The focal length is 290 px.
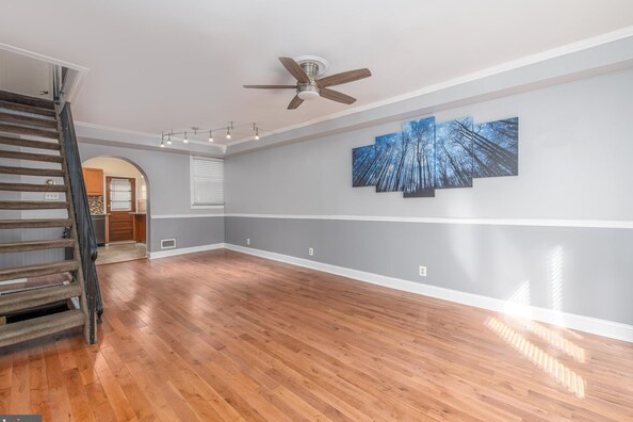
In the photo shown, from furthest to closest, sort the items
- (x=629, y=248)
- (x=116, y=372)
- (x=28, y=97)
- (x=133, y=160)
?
(x=133, y=160)
(x=28, y=97)
(x=629, y=248)
(x=116, y=372)

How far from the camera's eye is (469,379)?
2.09 m

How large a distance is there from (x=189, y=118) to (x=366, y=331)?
14.2 ft

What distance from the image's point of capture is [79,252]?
9.31ft

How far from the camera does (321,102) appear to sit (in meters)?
4.12

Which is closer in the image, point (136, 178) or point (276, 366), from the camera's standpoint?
point (276, 366)

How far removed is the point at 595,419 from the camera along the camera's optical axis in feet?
5.69

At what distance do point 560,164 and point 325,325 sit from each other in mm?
2901

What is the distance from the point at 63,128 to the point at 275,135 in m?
3.21

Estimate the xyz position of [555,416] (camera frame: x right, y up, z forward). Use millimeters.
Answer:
(1432, -1231, 1750)

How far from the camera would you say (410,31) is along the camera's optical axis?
2.47 m

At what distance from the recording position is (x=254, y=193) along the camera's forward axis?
6630mm

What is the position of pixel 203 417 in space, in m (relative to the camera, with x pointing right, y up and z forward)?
(-0.68, -1.23, 1.69)

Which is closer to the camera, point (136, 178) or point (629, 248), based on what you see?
point (629, 248)

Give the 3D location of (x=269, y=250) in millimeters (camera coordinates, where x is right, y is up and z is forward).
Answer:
(-1058, -881, 6256)

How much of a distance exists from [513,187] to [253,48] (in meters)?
3.11

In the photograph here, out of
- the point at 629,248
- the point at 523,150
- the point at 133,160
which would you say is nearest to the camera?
the point at 629,248

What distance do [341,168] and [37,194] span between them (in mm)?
5331

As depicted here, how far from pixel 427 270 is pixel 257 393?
2797mm

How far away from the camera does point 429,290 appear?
12.7 ft

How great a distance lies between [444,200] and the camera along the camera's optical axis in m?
3.76

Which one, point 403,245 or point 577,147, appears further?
point 403,245

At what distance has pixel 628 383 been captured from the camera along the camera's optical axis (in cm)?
208
